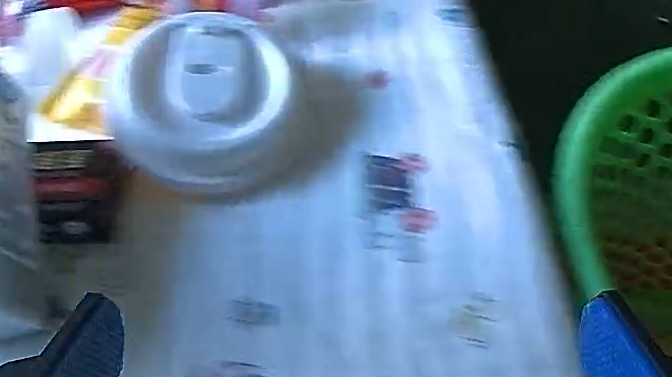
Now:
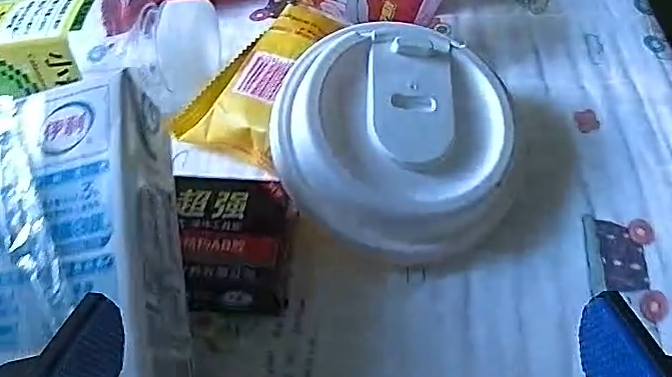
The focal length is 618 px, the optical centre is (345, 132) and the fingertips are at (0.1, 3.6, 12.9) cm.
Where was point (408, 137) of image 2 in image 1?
[201, 95]
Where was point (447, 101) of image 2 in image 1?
[235, 66]
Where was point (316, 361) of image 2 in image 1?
[133, 273]
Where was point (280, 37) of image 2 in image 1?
[121, 33]
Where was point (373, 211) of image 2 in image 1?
[174, 153]
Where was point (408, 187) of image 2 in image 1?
[202, 133]
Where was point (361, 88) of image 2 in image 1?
[166, 61]
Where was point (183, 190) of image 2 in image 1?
[40, 151]
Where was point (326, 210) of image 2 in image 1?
[141, 156]
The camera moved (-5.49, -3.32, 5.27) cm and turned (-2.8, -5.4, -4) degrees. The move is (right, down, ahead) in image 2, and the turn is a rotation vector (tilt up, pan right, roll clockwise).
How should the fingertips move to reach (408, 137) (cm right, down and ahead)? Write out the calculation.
Match in image 1: (201, 95)
Lens distortion: small
With the camera's turn undone = (201, 95) rotated by (2.8, 5.4, 4) degrees = (265, 58)
Parallax in x = 265 - 408 = -143 px
Pixels from centre = 265 - 345 = -80 px
Depth = (focal length × move right - pixels from centre × move ahead) / parallax = (618 × (-5.49) - (-80) × 5.27) / (-143) = (-3392.82 - (-421.6)) / (-143) = -2971.22 / (-143) = 20.8 cm
Right of the camera = (x - centre x) × depth / focal length = (408 - 345) × 20.8 / 618 = 2.1 cm
Down from the camera = (y - centre y) × depth / focal length = (137 - 132) × 20.8 / 618 = 0.2 cm
From the fingertips = (right, down, depth) - fingertips = (2.1, 0.2, 20.8) - (0.1, 3.6, 12.9) = (2.0, -3.4, 7.9) cm
Between the fingers? no
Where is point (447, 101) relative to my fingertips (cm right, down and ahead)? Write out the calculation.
Match in image 1: (235, 66)
Lens distortion: small
With the camera's turn undone = (235, 66) rotated by (2.8, 5.4, 4) degrees = (300, 31)
Parallax in x = 300 - 447 = -147 px
Pixels from centre = 300 - 345 = -45 px
Depth = (focal length × move right - pixels from centre × move ahead) / parallax = (618 × (-5.49) - (-45) × 5.27) / (-147) = (-3392.82 - (-237.15)) / (-147) = -3155.67 / (-147) = 21.5 cm
Right of the camera = (x - centre x) × depth / focal length = (447 - 345) × 21.5 / 618 = 3.5 cm
Down from the camera = (y - centre y) × depth / focal length = (101 - 132) × 21.5 / 618 = -1.1 cm
From the fingertips = (right, down, depth) - fingertips = (3.5, -1.1, 21.5) - (0.1, 3.6, 12.9) = (3.4, -4.7, 8.6) cm
Between the fingers? no
